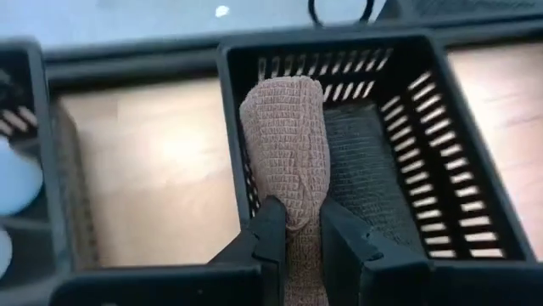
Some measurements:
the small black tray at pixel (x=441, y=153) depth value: 147 mm
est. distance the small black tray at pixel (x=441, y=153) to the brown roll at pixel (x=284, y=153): 99 mm
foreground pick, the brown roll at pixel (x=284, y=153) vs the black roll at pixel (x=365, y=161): the brown roll
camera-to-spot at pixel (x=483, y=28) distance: 201 mm
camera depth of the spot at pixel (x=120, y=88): 163 mm
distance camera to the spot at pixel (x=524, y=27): 206 mm
